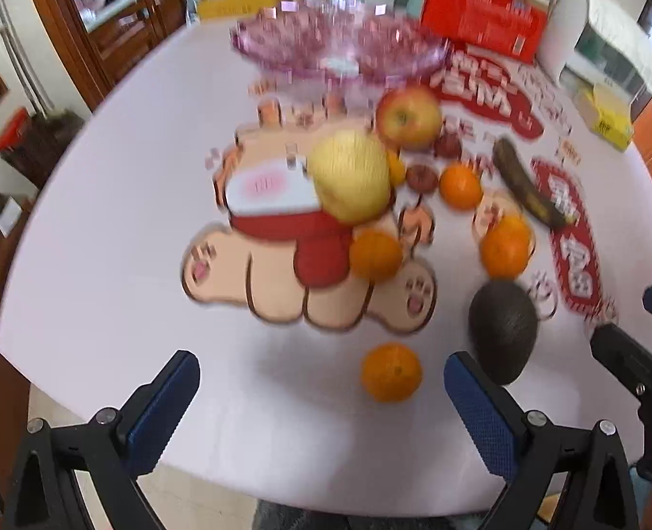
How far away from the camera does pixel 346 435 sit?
0.610 feet

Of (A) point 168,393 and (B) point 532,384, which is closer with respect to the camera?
(A) point 168,393

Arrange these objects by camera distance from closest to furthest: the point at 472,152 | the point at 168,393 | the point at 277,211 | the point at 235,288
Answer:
1. the point at 168,393
2. the point at 235,288
3. the point at 277,211
4. the point at 472,152

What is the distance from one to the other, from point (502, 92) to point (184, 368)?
54.5cm

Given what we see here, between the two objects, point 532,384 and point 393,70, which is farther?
point 393,70

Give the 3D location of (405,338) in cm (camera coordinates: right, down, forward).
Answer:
(6.1, 5.5, 21.4)

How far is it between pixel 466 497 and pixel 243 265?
27.0cm

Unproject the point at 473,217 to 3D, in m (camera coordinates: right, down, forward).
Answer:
(0.144, -0.047, 0.259)

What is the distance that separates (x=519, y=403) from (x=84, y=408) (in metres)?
0.384

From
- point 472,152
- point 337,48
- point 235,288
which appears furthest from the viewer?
point 337,48

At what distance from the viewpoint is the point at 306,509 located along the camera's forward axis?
0.542 ft

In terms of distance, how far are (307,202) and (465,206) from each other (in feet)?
0.464

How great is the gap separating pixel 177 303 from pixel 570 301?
378 millimetres

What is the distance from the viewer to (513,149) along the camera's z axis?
27.5 centimetres

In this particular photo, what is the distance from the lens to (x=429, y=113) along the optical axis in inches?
9.41

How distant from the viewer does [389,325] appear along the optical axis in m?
0.218

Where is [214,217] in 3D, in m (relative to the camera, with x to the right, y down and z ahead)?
(-0.099, -0.042, 0.246)

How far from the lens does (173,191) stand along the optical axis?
0.842 feet

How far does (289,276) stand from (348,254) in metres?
0.051

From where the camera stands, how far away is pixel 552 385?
199mm

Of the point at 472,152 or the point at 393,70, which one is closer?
the point at 472,152

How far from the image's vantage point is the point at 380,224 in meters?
0.250

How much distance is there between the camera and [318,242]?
0.241 m
